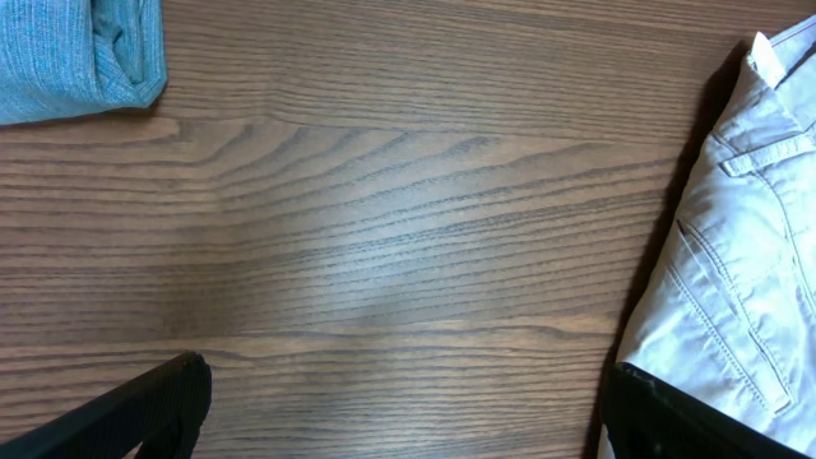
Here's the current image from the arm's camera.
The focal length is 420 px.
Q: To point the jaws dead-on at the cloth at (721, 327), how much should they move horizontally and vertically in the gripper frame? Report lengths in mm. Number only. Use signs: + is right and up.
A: [197, -97]
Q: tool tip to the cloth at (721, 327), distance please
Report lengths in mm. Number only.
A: 258
